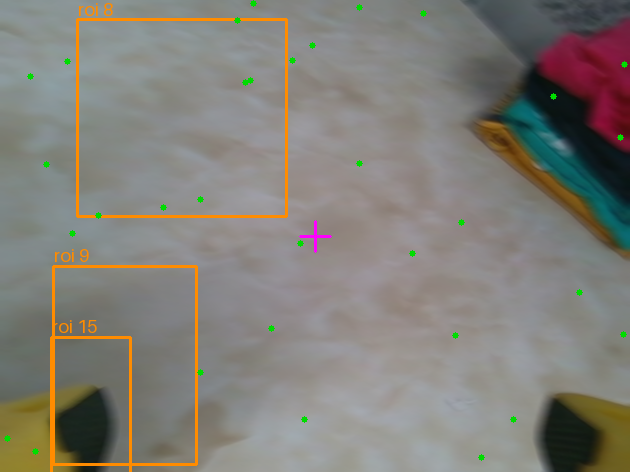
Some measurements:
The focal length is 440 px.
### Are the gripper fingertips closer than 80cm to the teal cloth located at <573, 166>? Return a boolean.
true

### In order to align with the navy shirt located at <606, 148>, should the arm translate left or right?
right

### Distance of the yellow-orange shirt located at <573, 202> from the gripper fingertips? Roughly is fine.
42cm

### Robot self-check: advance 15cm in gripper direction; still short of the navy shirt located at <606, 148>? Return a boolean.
true

